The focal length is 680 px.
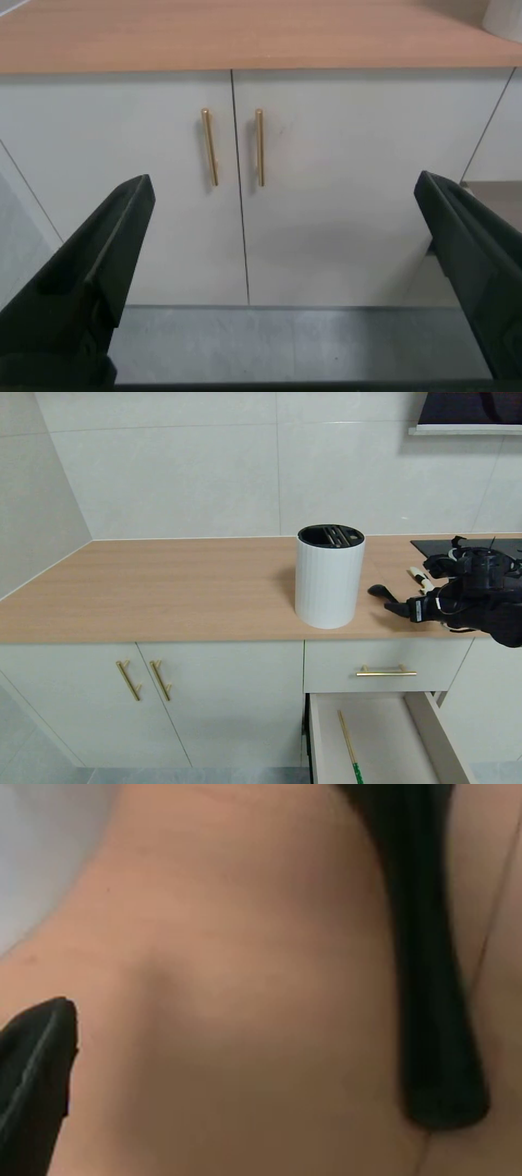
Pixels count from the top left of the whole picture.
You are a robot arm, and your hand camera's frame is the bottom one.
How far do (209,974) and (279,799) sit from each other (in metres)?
0.08

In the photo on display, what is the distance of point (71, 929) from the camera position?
9.73 inches

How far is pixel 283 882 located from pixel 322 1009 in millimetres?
55

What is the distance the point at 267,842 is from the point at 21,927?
0.10 m

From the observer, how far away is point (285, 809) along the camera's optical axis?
26.8 cm

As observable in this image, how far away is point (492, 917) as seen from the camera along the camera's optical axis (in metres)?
0.24

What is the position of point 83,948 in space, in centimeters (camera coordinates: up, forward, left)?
(1.1, 24.3, 6.2)

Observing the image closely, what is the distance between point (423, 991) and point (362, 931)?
3.9 centimetres

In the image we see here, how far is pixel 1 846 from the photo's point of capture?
7.86 inches

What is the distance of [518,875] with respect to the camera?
251 millimetres

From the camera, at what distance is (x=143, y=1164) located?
8.10 inches

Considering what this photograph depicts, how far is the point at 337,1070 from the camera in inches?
8.50

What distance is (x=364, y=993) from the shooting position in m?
0.23

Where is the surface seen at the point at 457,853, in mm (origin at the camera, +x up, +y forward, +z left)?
(48, 258, -75)
